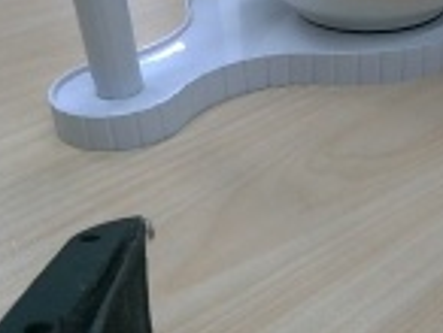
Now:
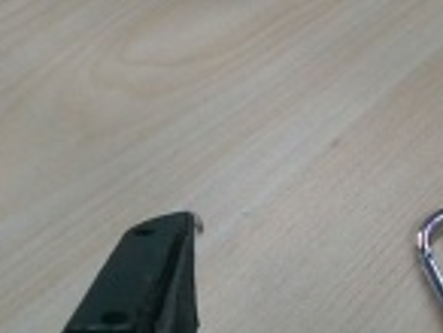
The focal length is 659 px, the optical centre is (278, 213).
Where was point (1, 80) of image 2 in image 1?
[232, 170]
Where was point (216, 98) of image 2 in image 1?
[417, 178]
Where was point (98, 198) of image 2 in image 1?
[322, 247]
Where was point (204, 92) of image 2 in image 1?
[406, 174]
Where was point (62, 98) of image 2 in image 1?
[283, 181]
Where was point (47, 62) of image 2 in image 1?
[268, 158]
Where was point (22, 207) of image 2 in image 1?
[257, 253]
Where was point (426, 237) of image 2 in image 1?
out of view
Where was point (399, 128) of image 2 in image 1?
out of view
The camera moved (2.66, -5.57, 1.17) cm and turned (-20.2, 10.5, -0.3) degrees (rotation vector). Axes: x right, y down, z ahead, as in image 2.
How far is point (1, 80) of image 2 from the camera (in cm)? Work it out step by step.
Same point in image 1: (232, 170)
Lens distortion: small
With the camera's turn undone = (232, 170) rotated by (20.2, -10.5, 0.3) degrees = (97, -86)
Shift in y = -86 - 80 = -166 px
Pixels from centre = -86 - 213 = -299 px
Depth = (focal length · move down - pixels from centre · move ahead) / shift = (659 · (-5.57) - (-299) · 1.17) / (-166) = (-3670.63 - (-349.83)) / (-166) = -3320.8 / (-166) = 20.0 cm
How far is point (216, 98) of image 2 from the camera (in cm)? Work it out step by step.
Same point in image 1: (417, 178)
Lens distortion: small
With the camera's turn undone = (417, 178) rotated by (20.2, -10.5, 0.3) degrees = (300, -66)
Shift in y = -66 - 98 = -164 px
Pixels from centre = -66 - 213 = -279 px
Depth = (focal length · move down - pixels from centre · move ahead) / shift = (659 · (-5.57) - (-279) · 1.17) / (-164) = (-3670.63 - (-326.43)) / (-164) = -3344.2 / (-164) = 20.4 cm
